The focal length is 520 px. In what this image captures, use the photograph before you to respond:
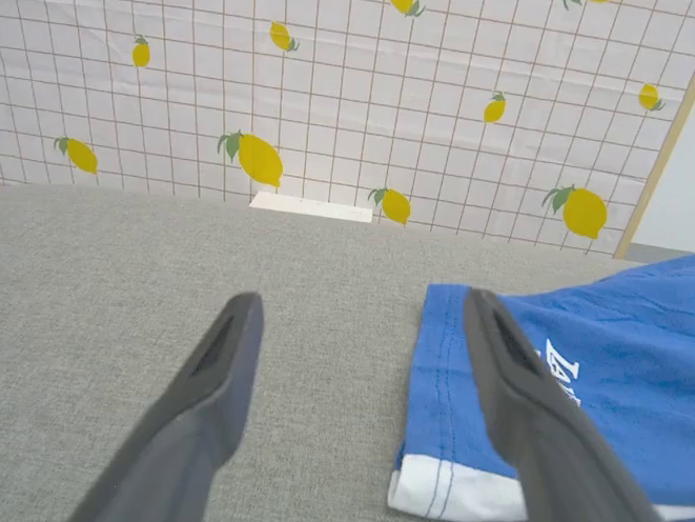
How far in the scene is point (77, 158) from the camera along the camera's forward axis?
37.35 inches

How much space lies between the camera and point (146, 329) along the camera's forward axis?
270 mm

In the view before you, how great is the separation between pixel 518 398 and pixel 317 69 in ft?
2.689

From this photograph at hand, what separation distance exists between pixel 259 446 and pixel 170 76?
787 millimetres

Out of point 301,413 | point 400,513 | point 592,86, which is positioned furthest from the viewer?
point 592,86

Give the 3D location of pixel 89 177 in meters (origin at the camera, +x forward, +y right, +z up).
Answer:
(0.966, -0.487, 0.160)

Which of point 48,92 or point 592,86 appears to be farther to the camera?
point 48,92

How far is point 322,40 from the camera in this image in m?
0.802

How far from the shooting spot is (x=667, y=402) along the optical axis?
0.840ft

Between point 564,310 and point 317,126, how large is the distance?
0.666 metres

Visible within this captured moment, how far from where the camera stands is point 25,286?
0.969 feet

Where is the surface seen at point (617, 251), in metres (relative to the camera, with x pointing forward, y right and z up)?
(0.930, 0.489, 0.019)

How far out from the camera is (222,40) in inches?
32.11

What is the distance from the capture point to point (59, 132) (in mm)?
925

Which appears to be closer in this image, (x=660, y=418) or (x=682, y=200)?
(x=660, y=418)

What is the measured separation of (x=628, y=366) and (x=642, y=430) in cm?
3.6

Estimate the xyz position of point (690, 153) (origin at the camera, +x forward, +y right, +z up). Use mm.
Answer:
(995, 667, 211)

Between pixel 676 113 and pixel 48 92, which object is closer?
pixel 676 113

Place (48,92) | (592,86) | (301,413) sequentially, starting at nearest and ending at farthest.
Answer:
1. (301,413)
2. (592,86)
3. (48,92)

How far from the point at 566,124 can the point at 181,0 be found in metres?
0.636

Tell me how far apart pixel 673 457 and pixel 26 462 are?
27.4cm

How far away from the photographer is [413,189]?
916mm

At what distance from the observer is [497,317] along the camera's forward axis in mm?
96
